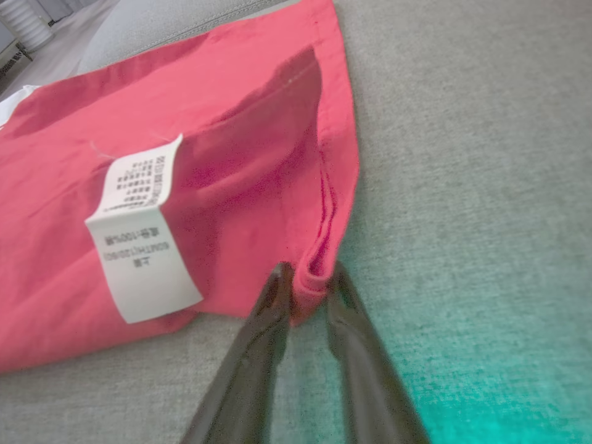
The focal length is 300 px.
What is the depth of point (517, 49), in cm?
12.8
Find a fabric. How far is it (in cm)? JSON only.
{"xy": [12, 306], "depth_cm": 12.5}
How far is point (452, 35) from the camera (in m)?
0.14
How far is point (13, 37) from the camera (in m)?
2.27
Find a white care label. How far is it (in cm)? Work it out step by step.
Pixel: (148, 281)
Endpoints: (130, 155), (150, 318)
Apparent span = sqrt((150 - 130)^2 + (318 - 155)^2) = 164 px
Physical span ≈ 5.4 cm
Distance from the camera = focal length * physical span / apparent span = 300 * 5.4 / 164 = 9.9 cm
